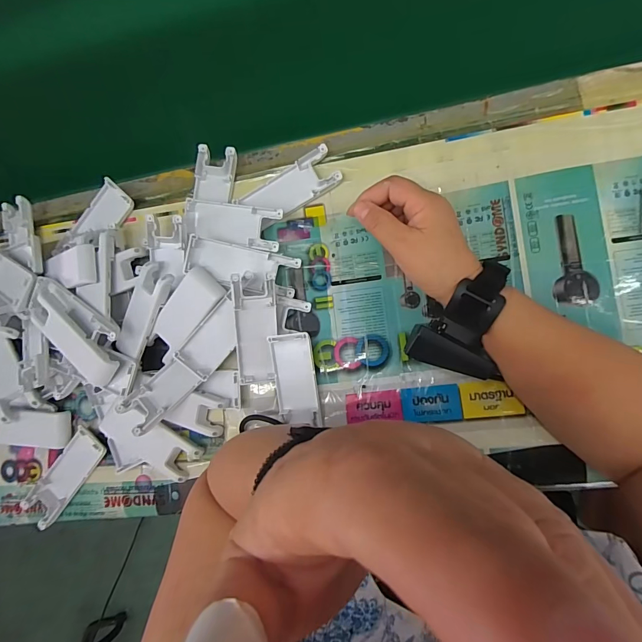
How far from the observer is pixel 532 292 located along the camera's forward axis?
0.331 metres

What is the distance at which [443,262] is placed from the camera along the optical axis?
0.926ft

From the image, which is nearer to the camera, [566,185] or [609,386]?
[609,386]

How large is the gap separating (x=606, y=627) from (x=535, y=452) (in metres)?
0.299

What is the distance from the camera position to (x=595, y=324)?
1.044ft

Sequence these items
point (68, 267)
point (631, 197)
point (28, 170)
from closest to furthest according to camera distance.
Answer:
point (631, 197)
point (68, 267)
point (28, 170)

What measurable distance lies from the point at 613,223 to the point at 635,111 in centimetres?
9.9

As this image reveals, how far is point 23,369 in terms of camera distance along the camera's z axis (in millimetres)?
385

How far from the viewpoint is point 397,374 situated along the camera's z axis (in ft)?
1.149

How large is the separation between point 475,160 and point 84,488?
510mm

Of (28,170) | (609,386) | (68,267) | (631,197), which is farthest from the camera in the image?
(28,170)

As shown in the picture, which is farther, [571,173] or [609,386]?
[571,173]

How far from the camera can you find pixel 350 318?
1.186 feet

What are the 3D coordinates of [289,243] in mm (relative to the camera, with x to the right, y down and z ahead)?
(-32, -77, 376)

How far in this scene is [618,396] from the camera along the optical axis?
250mm

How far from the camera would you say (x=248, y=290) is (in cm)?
35.7

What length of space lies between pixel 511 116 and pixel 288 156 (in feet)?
0.699

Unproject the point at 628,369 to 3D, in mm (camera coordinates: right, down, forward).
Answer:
(210, 33, 255)

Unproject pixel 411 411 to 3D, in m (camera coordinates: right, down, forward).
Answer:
(0.083, 0.083, 0.343)

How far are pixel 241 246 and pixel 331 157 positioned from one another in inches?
4.92

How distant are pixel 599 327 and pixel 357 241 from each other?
0.222 m

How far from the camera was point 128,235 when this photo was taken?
1.333ft

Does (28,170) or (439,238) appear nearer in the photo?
(439,238)
